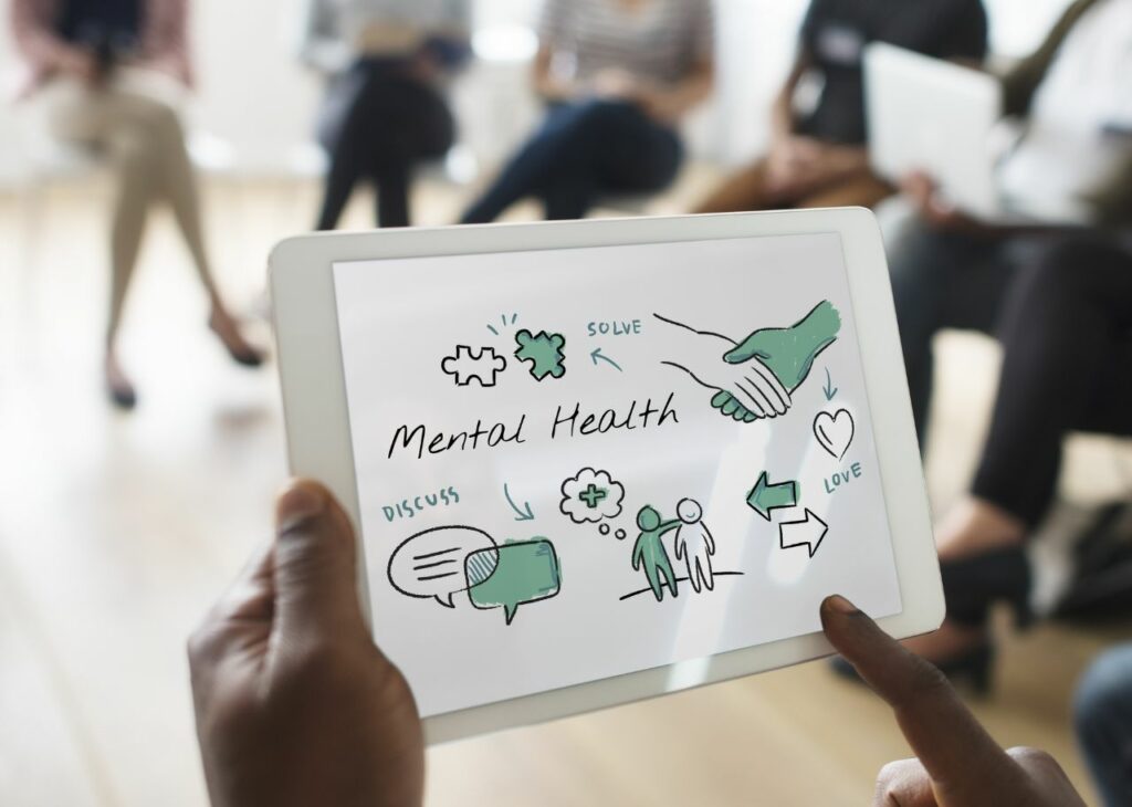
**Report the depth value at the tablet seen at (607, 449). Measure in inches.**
19.6

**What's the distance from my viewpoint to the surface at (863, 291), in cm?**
53.9

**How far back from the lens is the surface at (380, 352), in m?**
0.472

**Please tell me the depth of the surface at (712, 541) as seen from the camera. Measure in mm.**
506

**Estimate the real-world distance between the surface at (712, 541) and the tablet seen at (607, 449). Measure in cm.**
5.4

